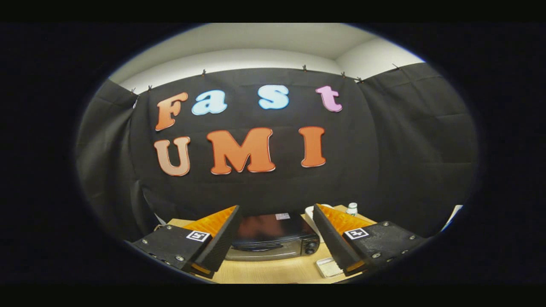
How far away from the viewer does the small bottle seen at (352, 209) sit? Approx. 52.3 cm.
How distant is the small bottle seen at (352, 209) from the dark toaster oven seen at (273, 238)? Approx. 38.2 cm.
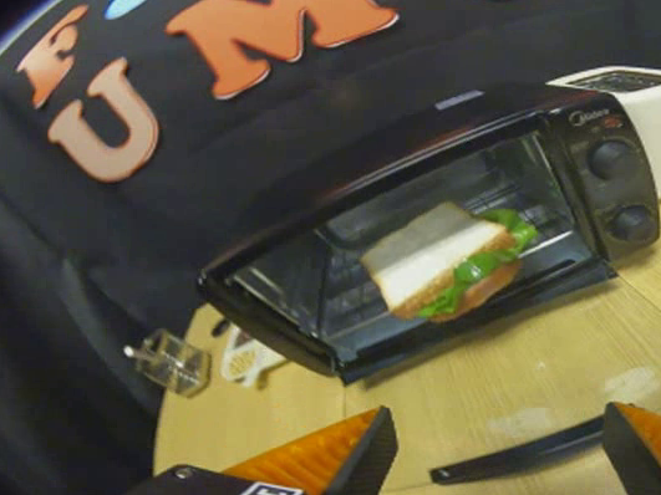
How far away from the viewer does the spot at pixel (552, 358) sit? Approx. 27.2 cm.
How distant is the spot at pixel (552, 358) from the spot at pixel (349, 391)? Approx. 20.7 cm.
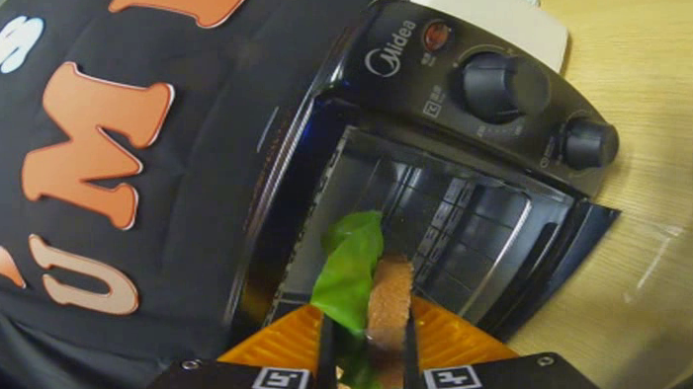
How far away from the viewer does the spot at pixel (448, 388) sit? Approx. 6.4 cm.
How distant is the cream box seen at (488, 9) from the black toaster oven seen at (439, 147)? Approx. 17.5 cm.
